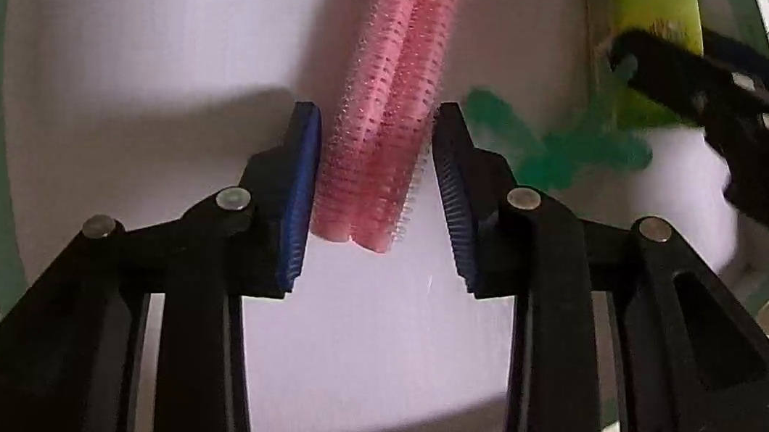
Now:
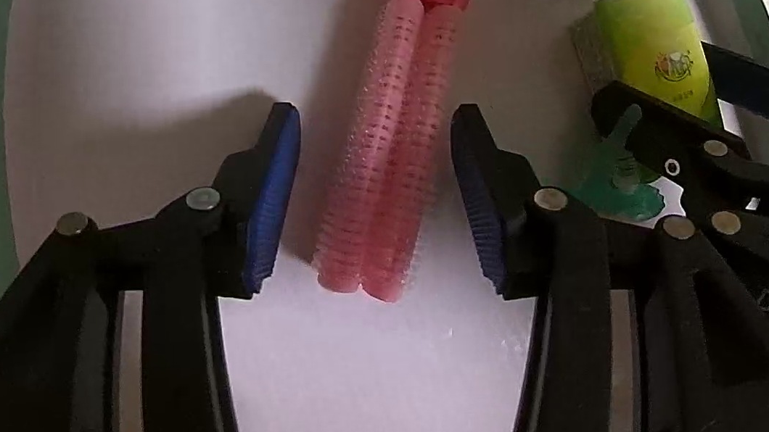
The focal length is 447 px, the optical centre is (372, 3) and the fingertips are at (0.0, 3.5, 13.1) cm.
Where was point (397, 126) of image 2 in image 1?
[394, 80]
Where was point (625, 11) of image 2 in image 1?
out of view
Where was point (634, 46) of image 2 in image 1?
[628, 14]
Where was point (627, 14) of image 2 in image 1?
out of view
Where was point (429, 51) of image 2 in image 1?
[429, 9]
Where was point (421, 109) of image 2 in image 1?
[418, 64]
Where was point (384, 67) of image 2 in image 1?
[384, 21]
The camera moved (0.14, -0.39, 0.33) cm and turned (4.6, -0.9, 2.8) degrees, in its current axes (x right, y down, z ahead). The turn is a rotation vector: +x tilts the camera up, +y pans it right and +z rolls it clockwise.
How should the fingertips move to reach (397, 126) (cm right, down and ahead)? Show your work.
Same point in image 1: (394, 80)
Lens distortion: too large to triangulate
Estimated depth ≈ 12.0 cm
Right of the camera = (x − centre x) × depth ÷ focal length = (397 − 372) × 12.0 ÷ 447 = 0.7 cm
Down from the camera = (y − centre y) × depth ÷ focal length = (126 − 3) × 12.0 ÷ 447 = 3.3 cm
From the fingertips = (right, down, depth) − fingertips = (0.7, 3.3, 12.0) − (0.0, 3.5, 13.1) = (0.7, -0.2, -1.1) cm
Between the fingers? yes
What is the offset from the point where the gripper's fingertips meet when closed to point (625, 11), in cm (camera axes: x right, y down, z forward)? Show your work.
Same point in image 1: out of view, so can't triangulate
Estimated depth ≈ 13.6 cm
Right of the camera ≈ 8.7 cm
Down from the camera ≈ 0.3 cm
From the fingertips = (right, down, depth) − fingertips = (8.7, 0.3, 13.6) − (0.0, 3.5, 13.1) = (8.7, -3.2, 0.5) cm
Between the fingers? no
